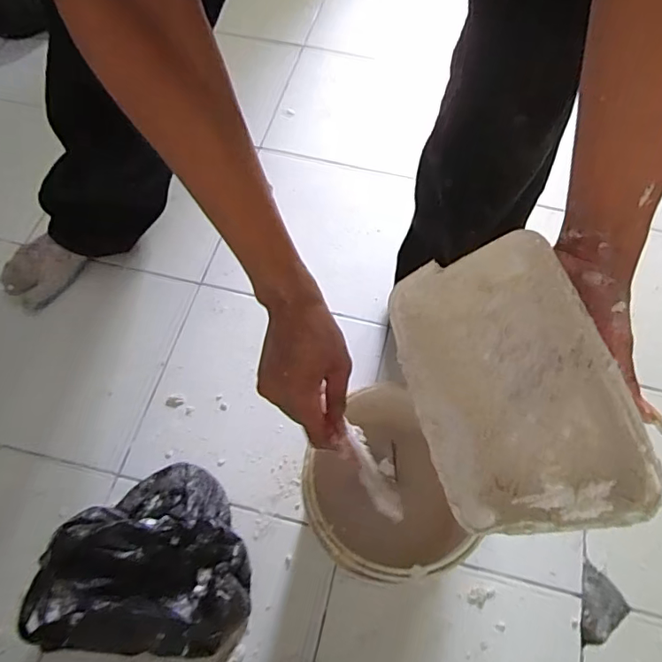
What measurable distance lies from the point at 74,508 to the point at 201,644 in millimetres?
241

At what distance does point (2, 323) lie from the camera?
76.7 centimetres

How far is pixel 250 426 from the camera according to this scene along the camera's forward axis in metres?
0.69

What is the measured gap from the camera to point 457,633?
23.13 inches

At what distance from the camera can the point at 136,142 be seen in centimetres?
71.0

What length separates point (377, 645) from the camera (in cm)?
58.3

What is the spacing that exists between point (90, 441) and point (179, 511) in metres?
0.17

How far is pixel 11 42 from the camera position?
1088mm

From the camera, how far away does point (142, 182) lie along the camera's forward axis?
0.74 meters

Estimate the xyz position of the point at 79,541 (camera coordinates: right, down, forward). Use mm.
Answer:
(-259, 217, 518)

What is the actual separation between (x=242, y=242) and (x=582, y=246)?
241 millimetres

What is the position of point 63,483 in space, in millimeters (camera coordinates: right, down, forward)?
(-345, 197, 647)

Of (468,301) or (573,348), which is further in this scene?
(468,301)

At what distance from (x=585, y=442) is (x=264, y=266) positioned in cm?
25.4

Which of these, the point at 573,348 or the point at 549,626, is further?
the point at 549,626

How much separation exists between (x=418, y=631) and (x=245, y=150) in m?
0.57

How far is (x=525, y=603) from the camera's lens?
23.71 inches

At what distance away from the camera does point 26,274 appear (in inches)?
29.38

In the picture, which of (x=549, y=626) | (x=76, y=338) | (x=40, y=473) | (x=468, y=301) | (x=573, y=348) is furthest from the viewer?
(x=76, y=338)

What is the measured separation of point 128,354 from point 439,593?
1.728 ft

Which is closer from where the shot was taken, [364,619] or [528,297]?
[528,297]

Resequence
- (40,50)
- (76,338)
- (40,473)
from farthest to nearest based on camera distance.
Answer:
(40,50) > (76,338) > (40,473)

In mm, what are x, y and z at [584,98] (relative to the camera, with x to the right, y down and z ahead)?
(157, -144, 306)
